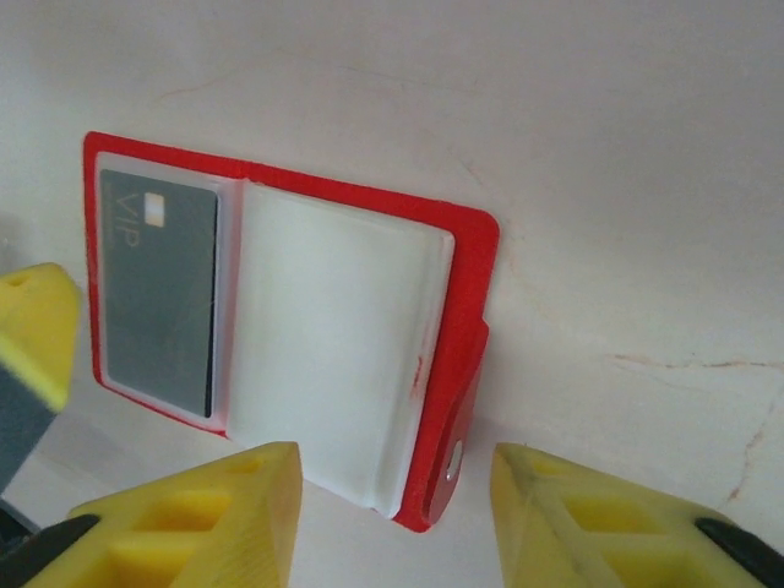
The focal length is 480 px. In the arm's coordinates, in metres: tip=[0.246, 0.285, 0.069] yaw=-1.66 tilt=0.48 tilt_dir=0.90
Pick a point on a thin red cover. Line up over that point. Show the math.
Thin red cover: pixel (450, 395)
Going straight down, the gripper lands at: (465, 377)
Gap right in the image ≈ -0.004 m
Gap up in the image ≈ -0.006 m
Image right, in the arm's axes = (cos(yaw), sin(yaw)) = (cos(-1.66), sin(-1.66)) = (-0.089, -0.996)
Image up, in the arm's axes = (-sin(yaw), cos(yaw)) = (0.996, -0.089)
Move = gap right · image right + gap up · image up = -0.004 · (-0.089, -0.996) + (-0.006) · (0.996, -0.089) = (-0.006, 0.005) m
Target = tip + move = (0.246, 0.285) + (-0.006, 0.005) = (0.240, 0.290) m
Distance to move = √((-0.006)² + 0.005²) = 0.008 m
Already lined up (within 0.02 m)? 0.008 < 0.02, so yes
